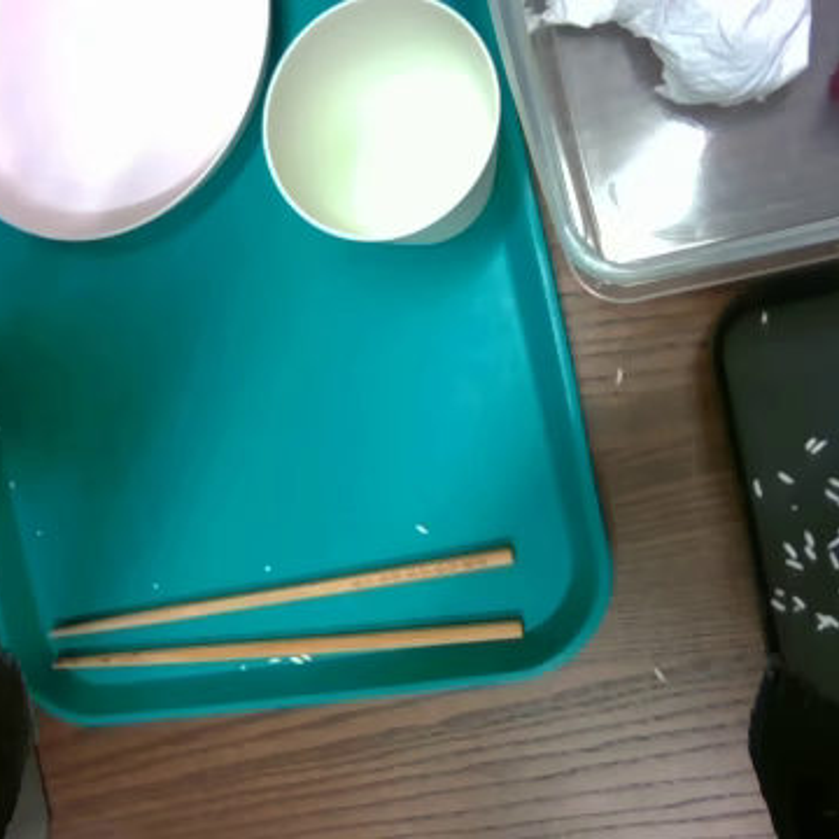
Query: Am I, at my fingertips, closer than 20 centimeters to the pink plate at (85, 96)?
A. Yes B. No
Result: B. No
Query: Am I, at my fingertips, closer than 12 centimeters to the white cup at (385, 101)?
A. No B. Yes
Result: A. No
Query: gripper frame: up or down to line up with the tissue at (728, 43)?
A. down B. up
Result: B. up
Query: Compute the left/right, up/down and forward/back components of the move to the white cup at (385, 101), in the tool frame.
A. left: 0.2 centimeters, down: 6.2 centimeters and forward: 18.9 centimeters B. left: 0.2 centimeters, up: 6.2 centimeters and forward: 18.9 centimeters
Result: B. left: 0.2 centimeters, up: 6.2 centimeters and forward: 18.9 centimeters
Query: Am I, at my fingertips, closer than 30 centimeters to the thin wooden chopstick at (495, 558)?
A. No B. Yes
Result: B. Yes
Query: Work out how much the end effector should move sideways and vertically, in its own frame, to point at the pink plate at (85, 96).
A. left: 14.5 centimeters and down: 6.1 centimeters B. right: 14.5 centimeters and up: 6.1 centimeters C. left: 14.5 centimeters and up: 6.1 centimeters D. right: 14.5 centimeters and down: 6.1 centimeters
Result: C. left: 14.5 centimeters and up: 6.1 centimeters
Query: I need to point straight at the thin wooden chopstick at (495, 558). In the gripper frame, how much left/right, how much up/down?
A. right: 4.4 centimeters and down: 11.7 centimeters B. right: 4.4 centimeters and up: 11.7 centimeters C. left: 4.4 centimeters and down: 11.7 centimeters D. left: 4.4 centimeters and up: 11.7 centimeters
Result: A. right: 4.4 centimeters and down: 11.7 centimeters
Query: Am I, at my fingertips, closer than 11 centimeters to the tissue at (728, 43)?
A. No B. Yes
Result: A. No
